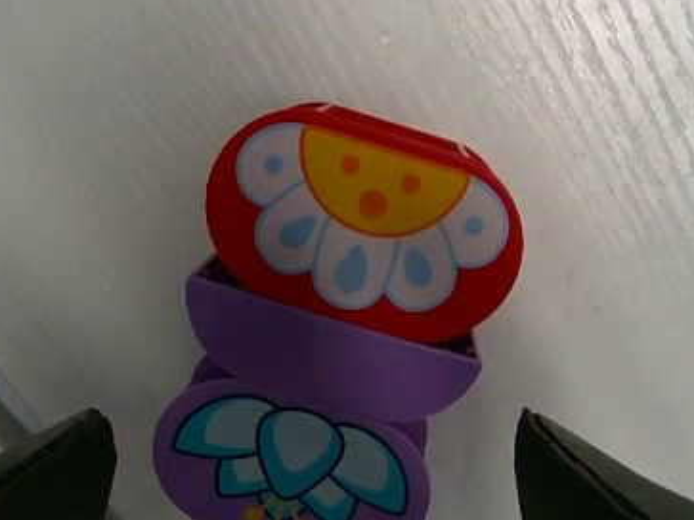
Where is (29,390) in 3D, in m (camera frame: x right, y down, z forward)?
(-0.086, 0.035, 0.198)

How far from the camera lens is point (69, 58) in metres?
0.18

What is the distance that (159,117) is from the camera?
17.8cm

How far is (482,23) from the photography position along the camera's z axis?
0.551 feet

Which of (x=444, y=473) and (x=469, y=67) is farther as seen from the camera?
(x=444, y=473)

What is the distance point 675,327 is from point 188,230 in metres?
0.12

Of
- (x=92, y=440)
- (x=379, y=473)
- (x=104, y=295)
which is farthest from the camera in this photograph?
(x=104, y=295)

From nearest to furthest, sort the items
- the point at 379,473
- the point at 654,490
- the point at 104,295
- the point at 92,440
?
1. the point at 654,490
2. the point at 92,440
3. the point at 379,473
4. the point at 104,295

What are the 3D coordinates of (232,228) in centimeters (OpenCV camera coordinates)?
(-2.3, -0.6, 15.0)

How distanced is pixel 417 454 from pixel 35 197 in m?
0.11

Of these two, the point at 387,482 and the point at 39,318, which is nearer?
the point at 387,482

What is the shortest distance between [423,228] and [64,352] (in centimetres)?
10.6

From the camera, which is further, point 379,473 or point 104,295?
point 104,295

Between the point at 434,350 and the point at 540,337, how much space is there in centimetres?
4.2

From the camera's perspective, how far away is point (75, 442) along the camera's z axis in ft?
0.41

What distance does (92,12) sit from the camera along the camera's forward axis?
175 millimetres

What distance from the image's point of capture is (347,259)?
0.15 m

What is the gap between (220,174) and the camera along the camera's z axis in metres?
0.15

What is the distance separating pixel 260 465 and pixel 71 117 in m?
0.09

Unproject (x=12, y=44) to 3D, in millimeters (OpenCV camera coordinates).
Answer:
(-77, -49, 178)

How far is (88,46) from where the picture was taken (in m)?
0.18

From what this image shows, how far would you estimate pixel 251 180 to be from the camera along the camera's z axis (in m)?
0.15

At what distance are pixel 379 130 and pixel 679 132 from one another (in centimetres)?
7.2
